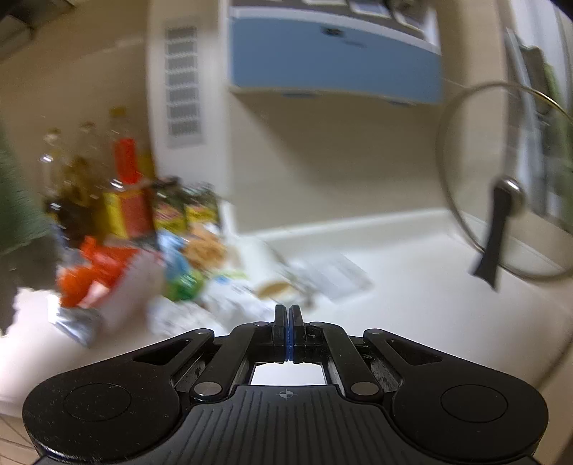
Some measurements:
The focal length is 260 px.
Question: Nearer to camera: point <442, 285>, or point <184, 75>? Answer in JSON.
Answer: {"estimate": "point <442, 285>"}

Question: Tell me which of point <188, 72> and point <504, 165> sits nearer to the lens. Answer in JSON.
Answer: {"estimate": "point <504, 165>"}

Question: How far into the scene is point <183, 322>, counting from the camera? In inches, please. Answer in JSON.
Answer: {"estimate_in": 10.8}

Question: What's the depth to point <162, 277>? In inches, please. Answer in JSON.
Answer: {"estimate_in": 14.0}

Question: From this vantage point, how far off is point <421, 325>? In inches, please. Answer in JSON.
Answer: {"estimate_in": 11.3}

